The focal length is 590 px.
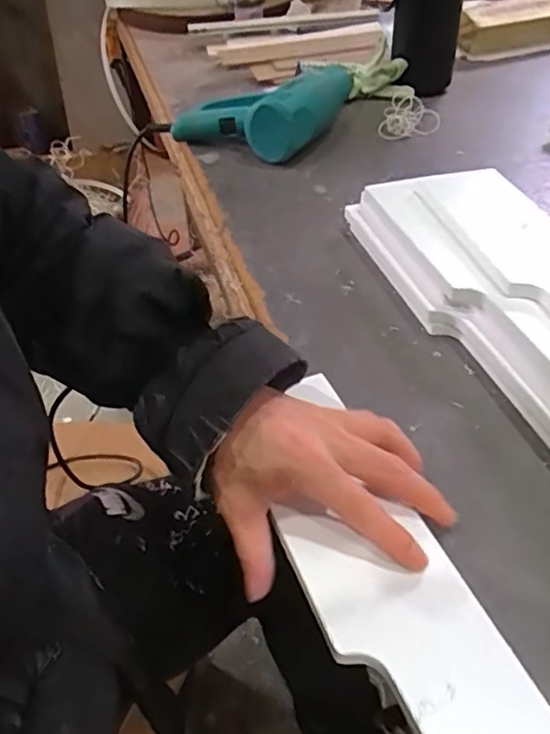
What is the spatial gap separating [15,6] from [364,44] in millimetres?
1653

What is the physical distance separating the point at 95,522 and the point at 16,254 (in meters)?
0.241

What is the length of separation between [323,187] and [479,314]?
1.013 feet

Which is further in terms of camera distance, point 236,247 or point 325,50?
point 325,50

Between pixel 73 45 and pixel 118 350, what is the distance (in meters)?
2.165

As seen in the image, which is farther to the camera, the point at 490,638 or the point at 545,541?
the point at 545,541

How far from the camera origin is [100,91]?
7.117ft

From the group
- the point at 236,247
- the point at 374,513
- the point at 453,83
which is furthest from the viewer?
the point at 453,83

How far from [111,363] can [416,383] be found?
23.5cm

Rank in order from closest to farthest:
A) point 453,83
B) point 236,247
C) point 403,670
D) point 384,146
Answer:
point 403,670 < point 236,247 < point 384,146 < point 453,83

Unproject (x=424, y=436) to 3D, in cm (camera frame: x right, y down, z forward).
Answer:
(10.6, 5.0, 42.1)

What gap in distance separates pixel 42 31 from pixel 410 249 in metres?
2.121

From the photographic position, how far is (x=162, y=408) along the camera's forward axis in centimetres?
32.9

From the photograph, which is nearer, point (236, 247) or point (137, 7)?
point (236, 247)

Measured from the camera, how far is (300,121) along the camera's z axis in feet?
2.371

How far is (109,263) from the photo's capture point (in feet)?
1.162

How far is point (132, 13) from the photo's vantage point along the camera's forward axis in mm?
1237

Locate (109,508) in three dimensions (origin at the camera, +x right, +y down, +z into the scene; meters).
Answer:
(-0.141, 0.120, 0.503)

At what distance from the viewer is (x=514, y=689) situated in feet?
0.917

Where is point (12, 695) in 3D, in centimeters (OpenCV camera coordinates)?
(-11.3, 14.1, 25.5)

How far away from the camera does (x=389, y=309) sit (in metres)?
0.527

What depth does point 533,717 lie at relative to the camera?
0.889ft

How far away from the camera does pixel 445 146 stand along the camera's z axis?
2.551 ft
